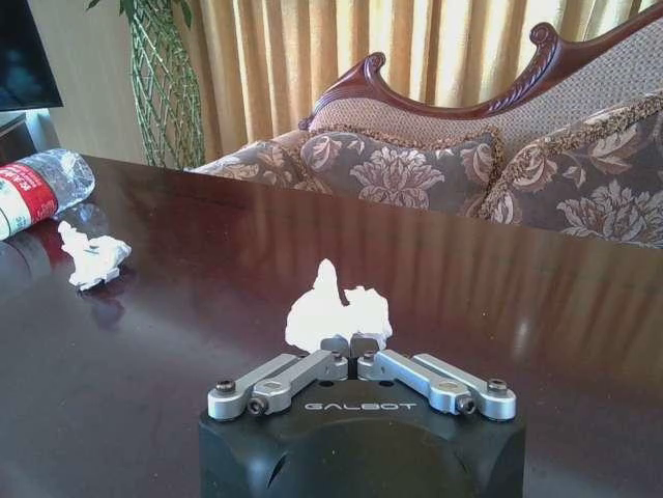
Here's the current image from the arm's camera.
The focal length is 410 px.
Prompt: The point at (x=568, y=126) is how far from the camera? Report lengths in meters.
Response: 1.151 meters

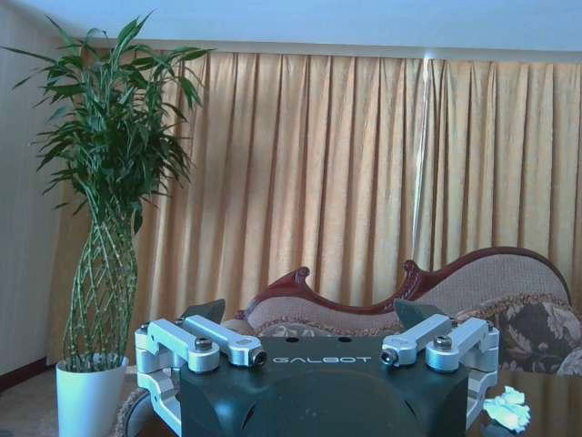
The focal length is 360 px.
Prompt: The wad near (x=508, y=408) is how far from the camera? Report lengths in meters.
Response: 0.467 meters

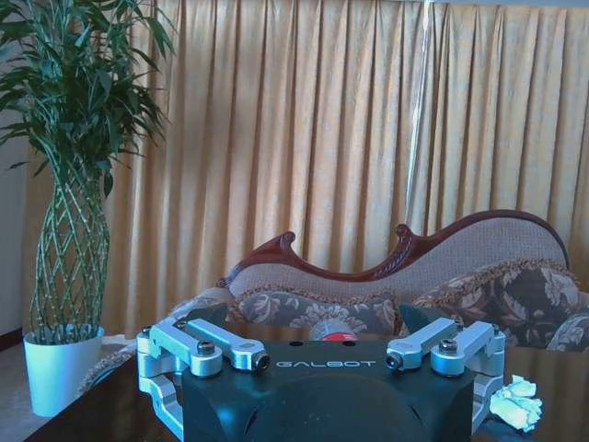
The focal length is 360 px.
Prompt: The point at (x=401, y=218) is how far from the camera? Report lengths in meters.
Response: 2.266 meters

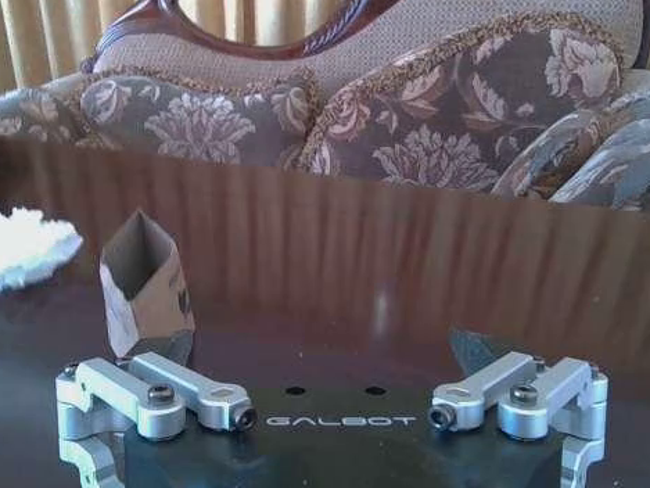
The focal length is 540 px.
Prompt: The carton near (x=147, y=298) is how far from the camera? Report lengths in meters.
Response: 0.281 meters

